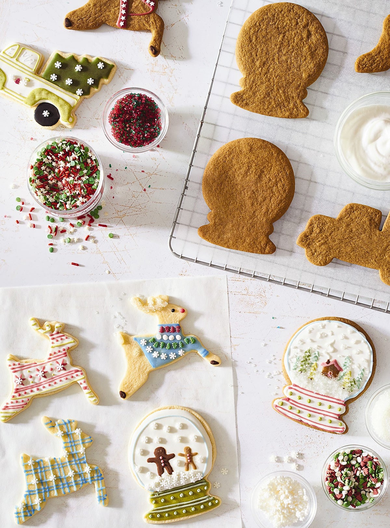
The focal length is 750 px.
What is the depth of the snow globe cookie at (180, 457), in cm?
72.1
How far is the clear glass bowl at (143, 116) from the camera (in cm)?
70.6
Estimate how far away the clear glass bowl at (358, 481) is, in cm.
71.7
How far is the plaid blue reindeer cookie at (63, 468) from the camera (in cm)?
71.9
